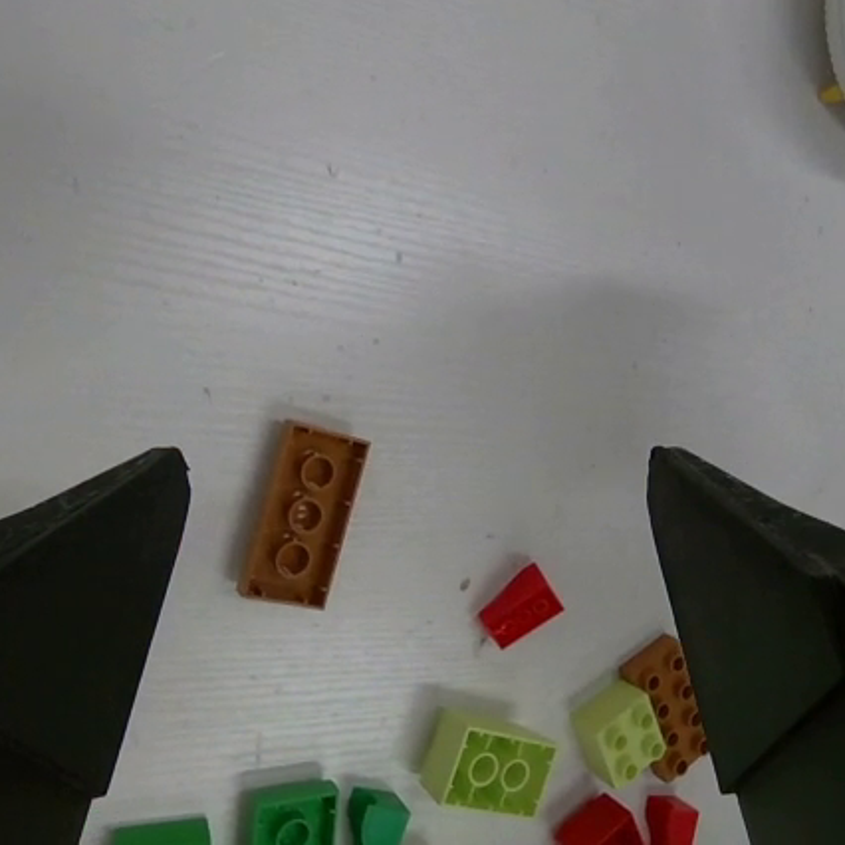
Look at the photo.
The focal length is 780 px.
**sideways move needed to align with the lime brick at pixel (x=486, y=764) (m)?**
right: 0.024

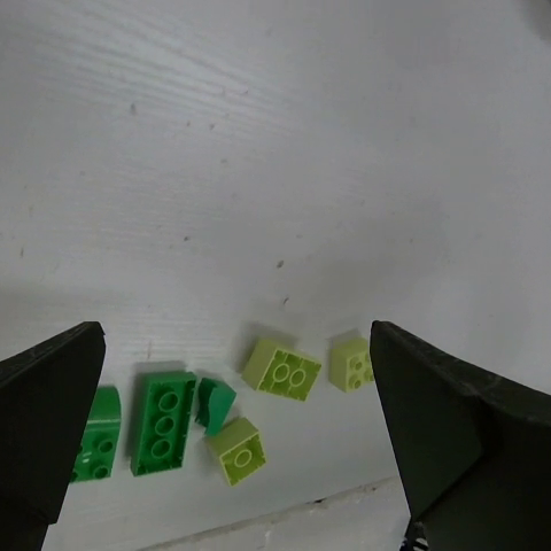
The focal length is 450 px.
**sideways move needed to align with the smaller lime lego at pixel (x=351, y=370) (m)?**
right: 0.081

